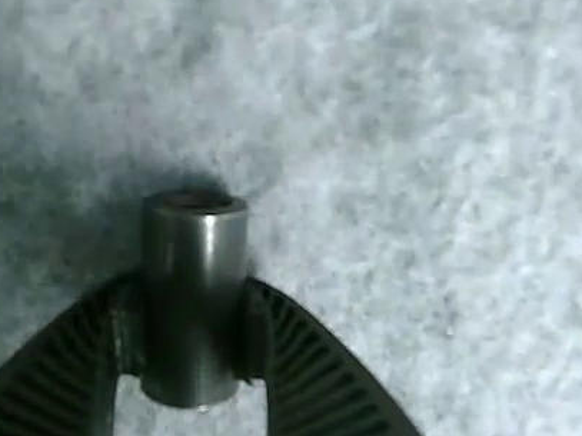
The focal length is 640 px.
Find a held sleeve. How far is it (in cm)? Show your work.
Pixel: (196, 239)
Opposite edges: (186, 408), (198, 188)
Span in pixels = √((198 − 186)² + (408 − 188)²) = 220 px
Real span ≈ 3.7 cm
Depth = focal length × real span ÷ span in pixels = 640 × 3.7 ÷ 220 = 10.8 cm
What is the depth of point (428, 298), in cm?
11.8
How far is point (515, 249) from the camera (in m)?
0.117
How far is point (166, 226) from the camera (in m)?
0.102
